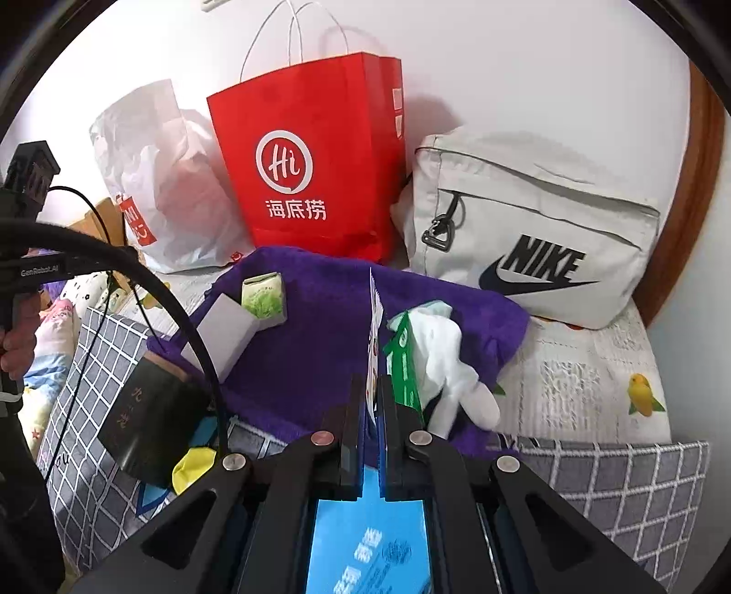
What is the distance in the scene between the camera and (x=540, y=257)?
252mm

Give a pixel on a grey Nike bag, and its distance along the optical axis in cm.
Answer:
(539,238), 24.5 cm

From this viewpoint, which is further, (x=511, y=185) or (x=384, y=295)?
(x=384, y=295)

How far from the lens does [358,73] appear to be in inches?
7.81

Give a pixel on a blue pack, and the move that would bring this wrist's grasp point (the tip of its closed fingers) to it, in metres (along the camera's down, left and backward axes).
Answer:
[370, 539], offset (0.097, 0.002, 0.005)

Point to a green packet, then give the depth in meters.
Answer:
(402, 361), 0.234 meters

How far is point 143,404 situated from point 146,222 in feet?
0.936

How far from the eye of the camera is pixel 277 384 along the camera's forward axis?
0.265m

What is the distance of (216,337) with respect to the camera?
0.253 m

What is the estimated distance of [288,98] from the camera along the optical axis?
22.9 centimetres

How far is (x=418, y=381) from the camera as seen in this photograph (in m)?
0.222

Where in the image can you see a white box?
(224, 329)

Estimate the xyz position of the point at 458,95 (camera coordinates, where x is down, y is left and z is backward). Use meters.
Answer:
(-0.299, -0.121, -0.292)

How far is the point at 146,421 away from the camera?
0.579 ft

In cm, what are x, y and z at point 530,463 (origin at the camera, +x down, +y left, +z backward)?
(12.8, -13.4, -18.4)

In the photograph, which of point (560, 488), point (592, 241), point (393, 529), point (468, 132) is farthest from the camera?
point (468, 132)

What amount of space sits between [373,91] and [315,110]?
63 mm

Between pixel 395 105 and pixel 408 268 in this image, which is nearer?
pixel 395 105

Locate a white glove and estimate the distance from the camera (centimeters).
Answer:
[452,366], 22.1 centimeters

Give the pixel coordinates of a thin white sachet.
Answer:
[375, 320]

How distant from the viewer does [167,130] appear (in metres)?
0.255

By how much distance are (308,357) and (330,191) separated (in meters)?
0.188

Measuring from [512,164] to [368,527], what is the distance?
334 mm
